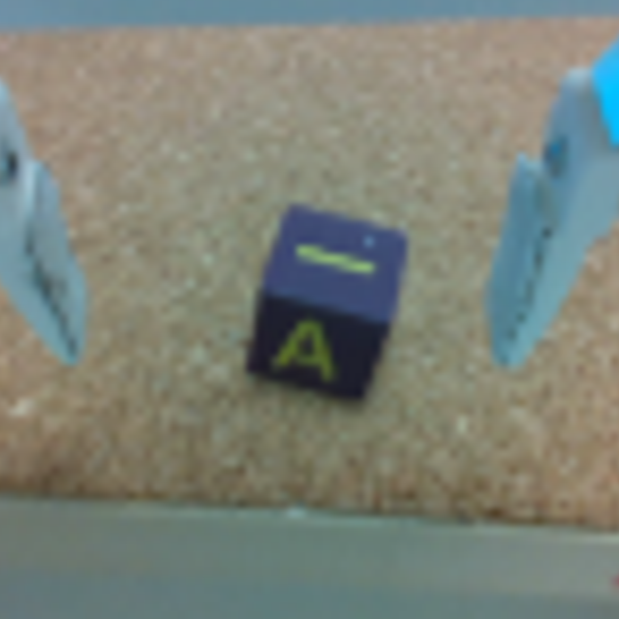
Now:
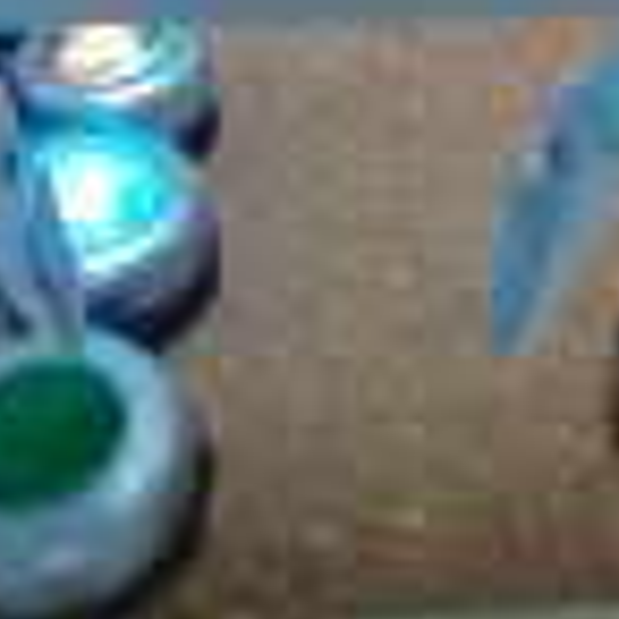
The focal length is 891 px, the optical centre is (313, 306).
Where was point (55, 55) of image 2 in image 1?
out of view
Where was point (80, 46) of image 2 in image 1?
out of view
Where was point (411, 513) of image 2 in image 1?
[20, 403]
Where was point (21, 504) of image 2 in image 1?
out of view
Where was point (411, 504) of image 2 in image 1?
[23, 396]
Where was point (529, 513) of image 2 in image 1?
[141, 418]
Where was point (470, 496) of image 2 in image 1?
[88, 396]
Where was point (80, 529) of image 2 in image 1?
out of view
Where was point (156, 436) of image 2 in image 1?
out of view
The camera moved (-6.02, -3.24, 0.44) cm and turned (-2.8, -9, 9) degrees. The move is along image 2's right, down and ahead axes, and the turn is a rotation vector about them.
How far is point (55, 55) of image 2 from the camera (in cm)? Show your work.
In image 1: out of view, so can't triangulate
Depth by eye ≈ 31.0 cm
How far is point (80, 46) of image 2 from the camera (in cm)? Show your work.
In image 1: out of view, so can't triangulate
Depth by eye ≈ 31.1 cm
